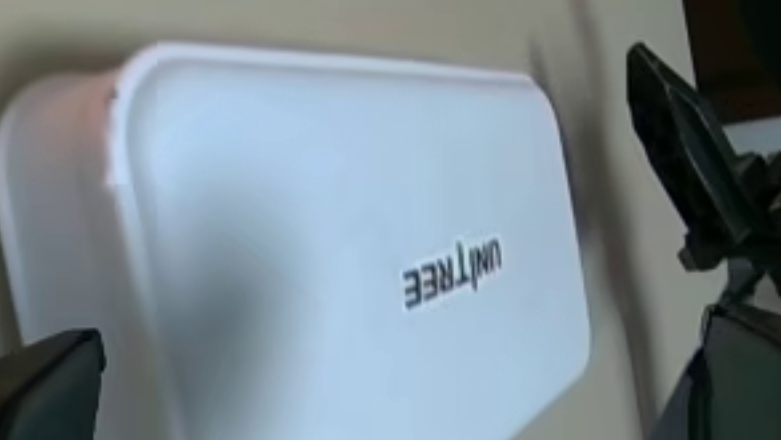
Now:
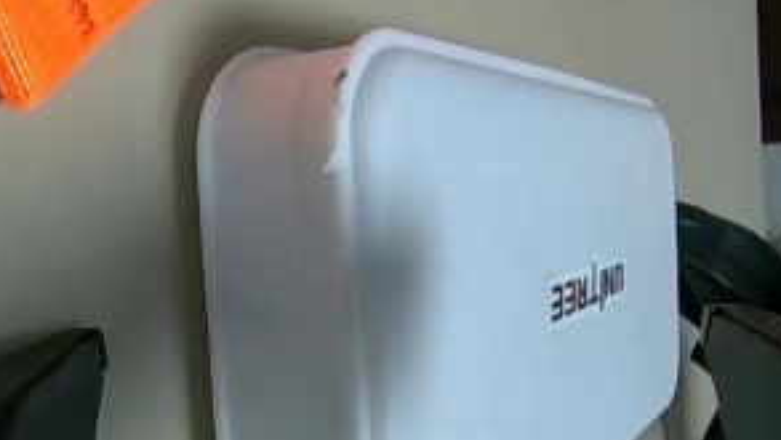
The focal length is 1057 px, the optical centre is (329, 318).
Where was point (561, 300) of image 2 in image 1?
[417, 285]
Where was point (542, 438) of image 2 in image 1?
[401, 412]
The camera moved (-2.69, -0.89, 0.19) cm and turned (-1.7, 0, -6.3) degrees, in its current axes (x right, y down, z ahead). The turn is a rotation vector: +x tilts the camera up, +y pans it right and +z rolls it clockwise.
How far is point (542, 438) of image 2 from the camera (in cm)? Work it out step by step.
Match in image 1: (401, 412)
Lens distortion: small
With the camera's turn undone = (401, 412) rotated by (1.7, 0, 6.3) degrees = (392, 388)
Parallax in x = 392 − 542 = -150 px
Pixels from centre = 392 − 329 = 63 px
Depth = (focal length × move right − pixels from centre × move ahead) ÷ parallax = (1057 × (-2.69) − 63 × 0.19) ÷ (-150) = (-2843.33 − 11.97) ÷ (-150) = -2855.3 ÷ (-150) = 19.0 cm
